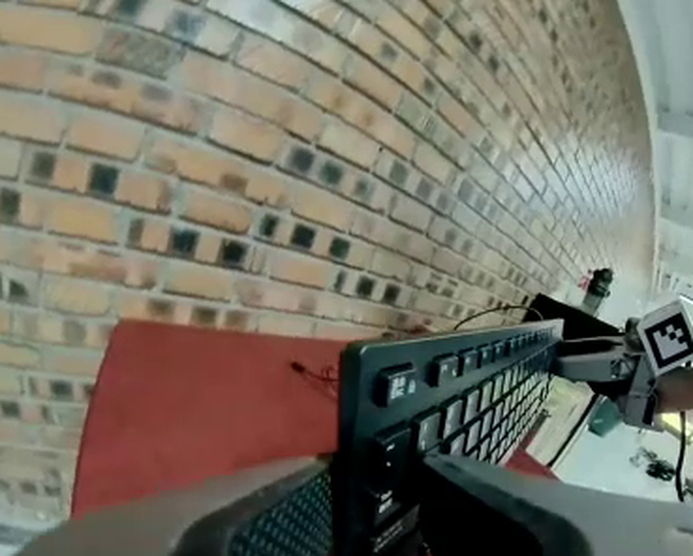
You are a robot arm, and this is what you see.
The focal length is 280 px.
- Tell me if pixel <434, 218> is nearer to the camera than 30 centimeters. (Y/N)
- N.
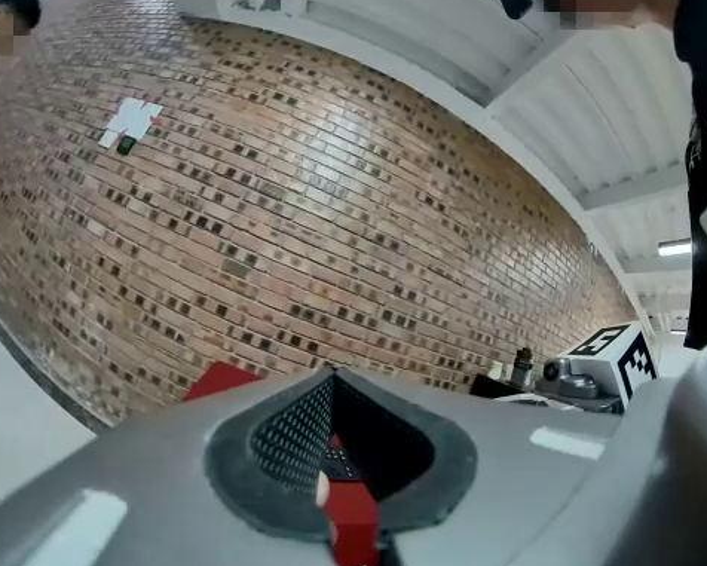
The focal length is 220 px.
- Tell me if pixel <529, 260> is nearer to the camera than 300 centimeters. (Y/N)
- Y.
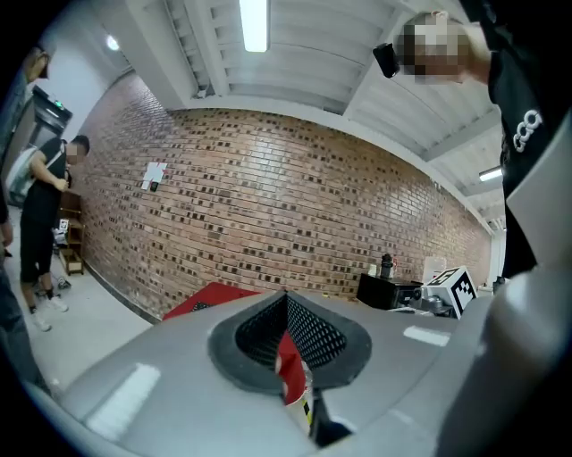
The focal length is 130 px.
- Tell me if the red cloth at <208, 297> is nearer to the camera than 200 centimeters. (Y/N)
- Y.
